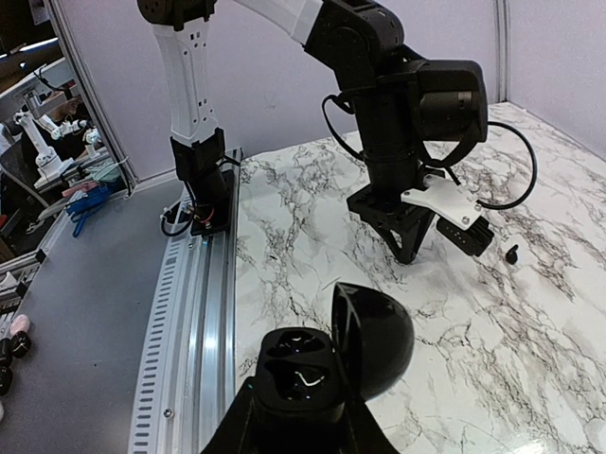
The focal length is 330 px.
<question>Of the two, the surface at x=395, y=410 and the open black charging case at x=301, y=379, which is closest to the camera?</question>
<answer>the open black charging case at x=301, y=379</answer>
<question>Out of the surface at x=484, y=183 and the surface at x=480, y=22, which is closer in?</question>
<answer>the surface at x=484, y=183</answer>
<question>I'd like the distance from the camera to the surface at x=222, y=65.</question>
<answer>approx. 65.1 centimeters</answer>
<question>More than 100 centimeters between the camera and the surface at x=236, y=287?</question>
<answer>no</answer>
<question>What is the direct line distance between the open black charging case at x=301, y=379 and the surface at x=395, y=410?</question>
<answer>approx. 23.5 centimeters</answer>
